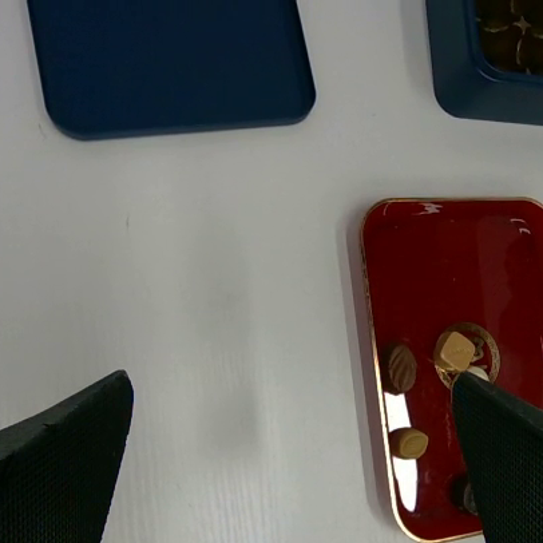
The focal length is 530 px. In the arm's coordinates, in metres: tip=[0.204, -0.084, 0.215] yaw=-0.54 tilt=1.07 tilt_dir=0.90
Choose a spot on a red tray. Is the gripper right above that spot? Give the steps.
Red tray: pixel (472, 268)
Spot straight below the gripper: (221, 405)
Offset right in the picture ≈ 0.189 m
Offset up in the picture ≈ 0.105 m
Picture right, in the arm's axes = (cos(yaw), sin(yaw)) = (cos(-0.54), sin(-0.54)) = (0.858, -0.514)
Picture up, in the arm's axes = (-sin(yaw), cos(yaw)) = (0.514, 0.858)
Move = offset right × picture right + offset up × picture up = 0.189 × (0.858, -0.514) + 0.105 × (0.514, 0.858) = (0.216, -0.007) m
Target = tip + move = (0.204, -0.084) + (0.216, -0.007) = (0.420, -0.091) m
Length of the move = √(0.216² + (-0.007)²) = 0.216 m
Lined up (within 0.02 m)? 0.216 ≥ 0.02, so no
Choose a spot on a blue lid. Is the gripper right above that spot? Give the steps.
Blue lid: pixel (131, 67)
Spot straight below the gripper: (221, 405)
Offset right in the picture ≈ -0.069 m
Offset up in the picture ≈ 0.229 m
Picture right, in the arm's axes = (cos(yaw), sin(yaw)) = (cos(-0.54), sin(-0.54)) = (0.858, -0.514)
Picture up, in the arm's axes = (-sin(yaw), cos(yaw)) = (0.514, 0.858)
Move = offset right × picture right + offset up × picture up = -0.069 × (0.858, -0.514) + 0.229 × (0.514, 0.858) = (0.059, 0.232) m
Target = tip + move = (0.204, -0.084) + (0.059, 0.232) = (0.263, 0.148) m
Length of the move = √(0.059² + 0.232²) = 0.239 m
Lined up (within 0.02 m)? 0.239 ≥ 0.02, so no
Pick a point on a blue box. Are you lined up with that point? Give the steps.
Blue box: pixel (476, 90)
Spot straight below the gripper: (221, 405)
Offset right in the picture ≈ 0.178 m
Offset up in the picture ≈ 0.230 m
Picture right, in the arm's axes = (cos(yaw), sin(yaw)) = (cos(-0.54), sin(-0.54)) = (0.858, -0.514)
Picture up, in the arm's axes = (-sin(yaw), cos(yaw)) = (0.514, 0.858)
Move = offset right × picture right + offset up × picture up = 0.178 × (0.858, -0.514) + 0.230 × (0.514, 0.858) = (0.271, 0.106) m
Target = tip + move = (0.204, -0.084) + (0.271, 0.106) = (0.475, 0.022) m
Length of the move = √(0.271² + 0.106²) = 0.291 m
Lined up (within 0.02 m)? 0.291 ≥ 0.02, so no
